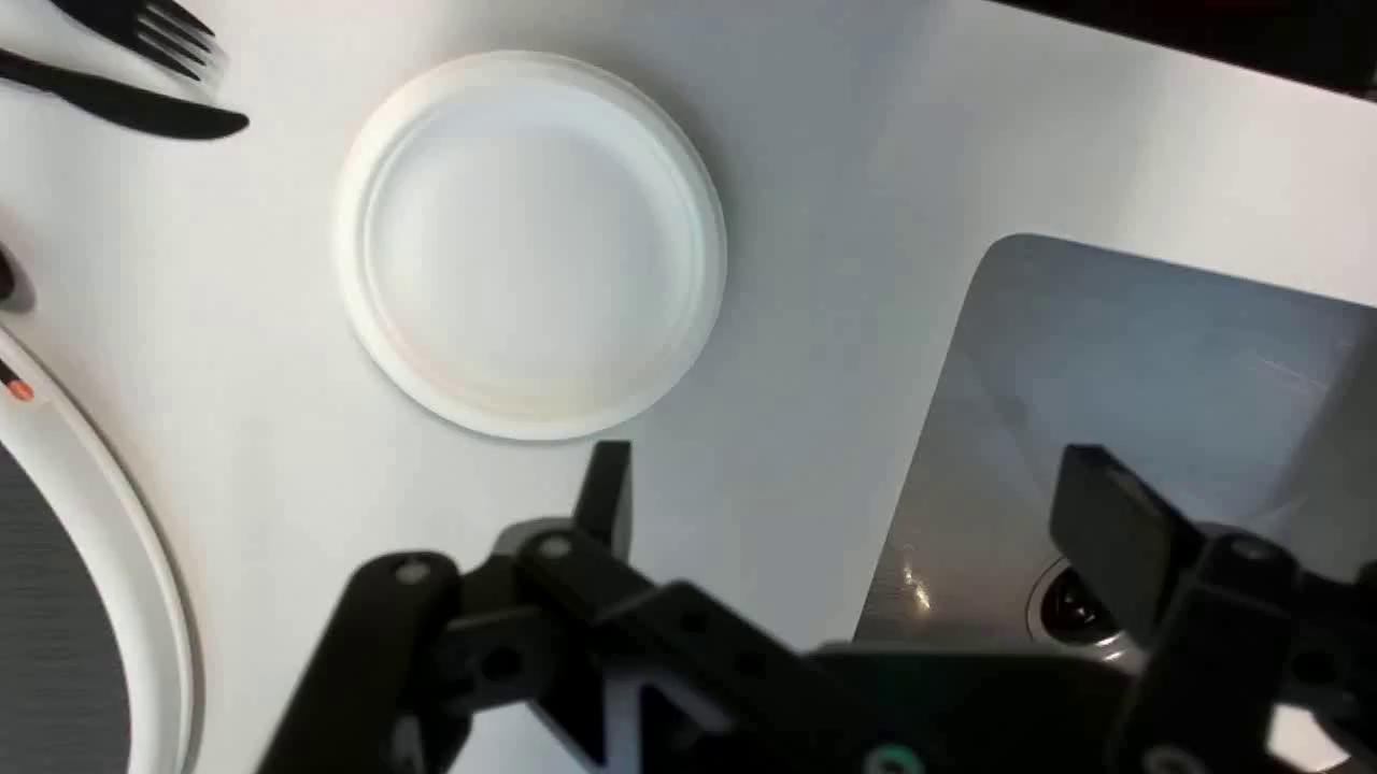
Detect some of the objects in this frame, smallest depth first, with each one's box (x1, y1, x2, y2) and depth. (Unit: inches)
- black plastic knife: [0, 48, 250, 140]; 11.7 in
- white paper plate: [0, 329, 194, 774]; 12.7 in
- white paper plate: [336, 52, 726, 440]; 12.8 in
- metal sink: [856, 235, 1377, 658]; 23.3 in

